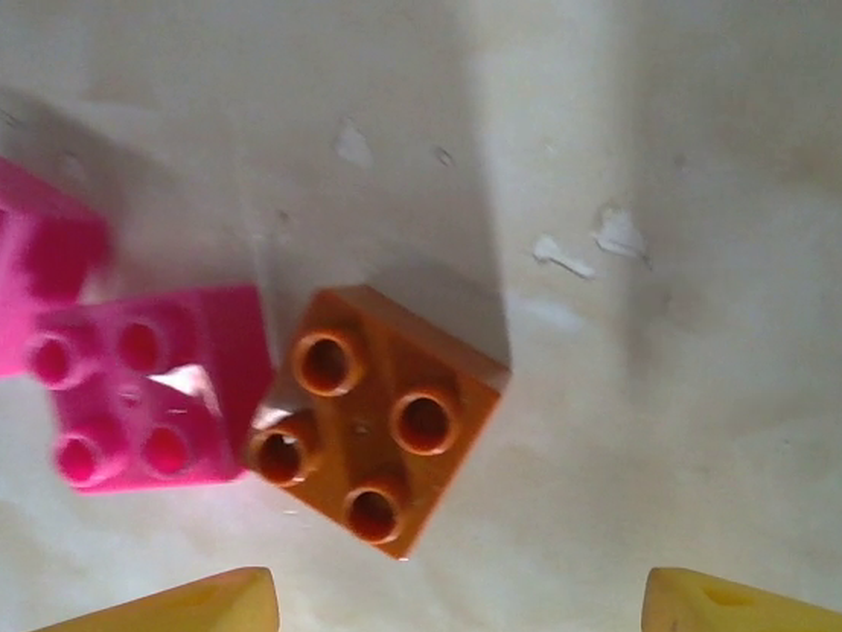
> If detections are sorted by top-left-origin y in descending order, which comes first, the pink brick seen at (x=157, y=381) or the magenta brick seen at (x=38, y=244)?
the pink brick
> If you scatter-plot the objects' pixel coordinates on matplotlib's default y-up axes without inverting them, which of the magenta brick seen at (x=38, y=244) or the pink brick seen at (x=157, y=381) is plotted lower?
the magenta brick
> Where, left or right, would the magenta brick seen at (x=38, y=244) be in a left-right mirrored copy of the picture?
right
